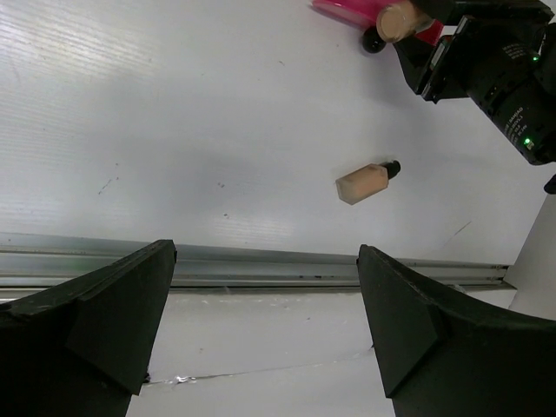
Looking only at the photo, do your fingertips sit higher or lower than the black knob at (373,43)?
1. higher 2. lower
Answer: 2. lower
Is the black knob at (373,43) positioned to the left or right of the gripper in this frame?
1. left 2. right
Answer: 2. right
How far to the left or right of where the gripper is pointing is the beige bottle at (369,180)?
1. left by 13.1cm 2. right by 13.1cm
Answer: 2. right by 13.1cm
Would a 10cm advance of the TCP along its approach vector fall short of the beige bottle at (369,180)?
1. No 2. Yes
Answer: 2. Yes
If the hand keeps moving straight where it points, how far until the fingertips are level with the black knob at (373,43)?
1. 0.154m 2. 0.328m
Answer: 2. 0.328m
